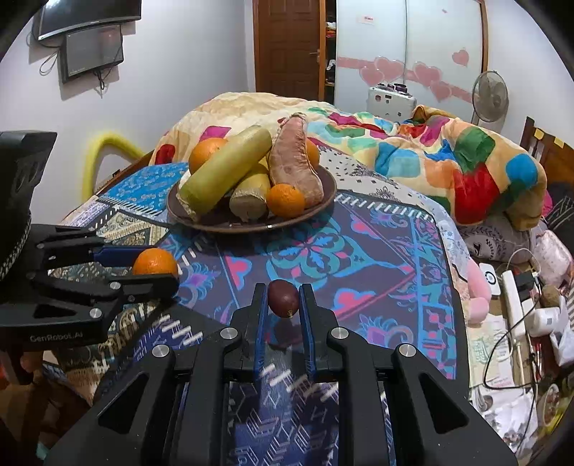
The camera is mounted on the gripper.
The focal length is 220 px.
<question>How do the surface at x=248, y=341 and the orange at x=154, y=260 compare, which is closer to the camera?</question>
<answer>Pretty sure it's the surface at x=248, y=341.</answer>
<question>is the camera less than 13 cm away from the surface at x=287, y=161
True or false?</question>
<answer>false</answer>
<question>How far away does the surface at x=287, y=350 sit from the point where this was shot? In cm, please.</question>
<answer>12.3 cm.</answer>
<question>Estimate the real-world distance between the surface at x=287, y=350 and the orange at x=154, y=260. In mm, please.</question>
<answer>Roughly 108 mm in a straight line.</answer>
